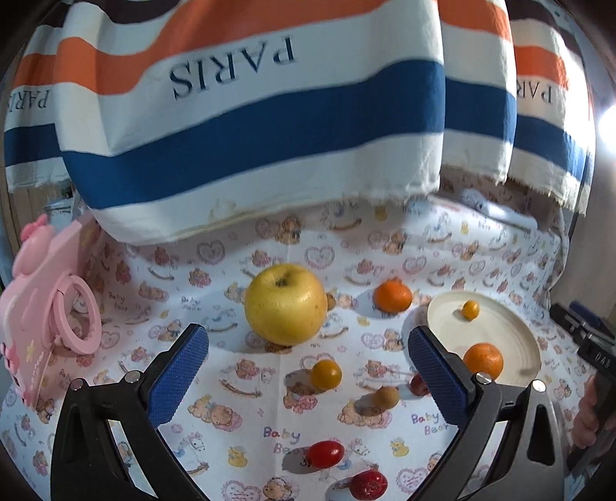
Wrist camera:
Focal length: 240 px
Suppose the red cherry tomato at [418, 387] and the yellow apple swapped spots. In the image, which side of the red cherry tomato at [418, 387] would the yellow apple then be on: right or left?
Right
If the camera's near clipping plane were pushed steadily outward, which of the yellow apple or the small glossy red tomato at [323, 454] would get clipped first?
The small glossy red tomato
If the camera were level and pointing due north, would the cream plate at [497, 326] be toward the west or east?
East
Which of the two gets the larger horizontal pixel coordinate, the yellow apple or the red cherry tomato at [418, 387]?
The red cherry tomato
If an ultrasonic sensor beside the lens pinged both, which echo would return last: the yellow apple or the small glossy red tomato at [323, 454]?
The yellow apple
